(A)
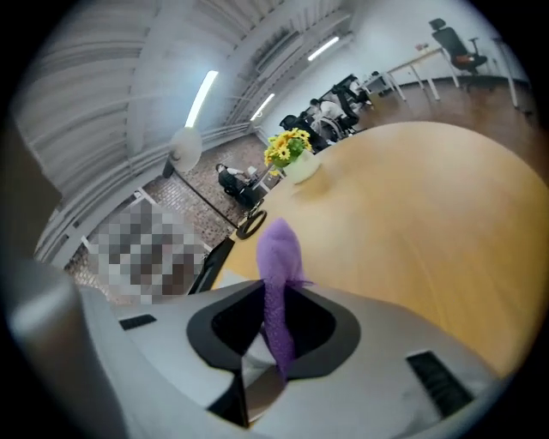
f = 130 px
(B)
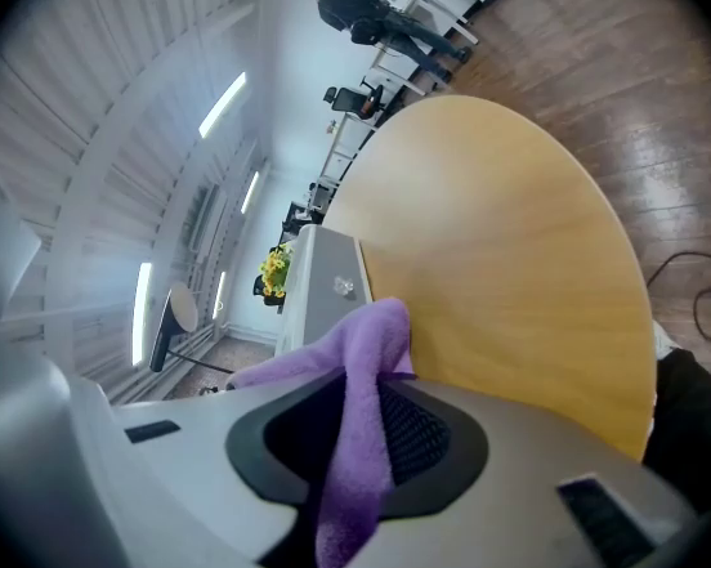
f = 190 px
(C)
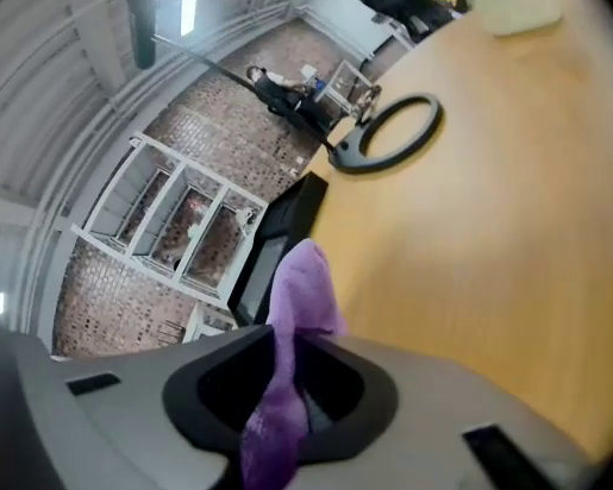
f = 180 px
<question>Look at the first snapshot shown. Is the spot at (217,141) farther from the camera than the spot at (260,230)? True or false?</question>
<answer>true</answer>
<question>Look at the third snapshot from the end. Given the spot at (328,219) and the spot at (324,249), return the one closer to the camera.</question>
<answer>the spot at (324,249)</answer>
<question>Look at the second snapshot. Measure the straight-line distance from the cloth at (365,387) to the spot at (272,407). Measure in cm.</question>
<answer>5.3 centimeters</answer>
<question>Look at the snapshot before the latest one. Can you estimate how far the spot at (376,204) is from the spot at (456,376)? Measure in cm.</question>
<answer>23.5 centimeters</answer>
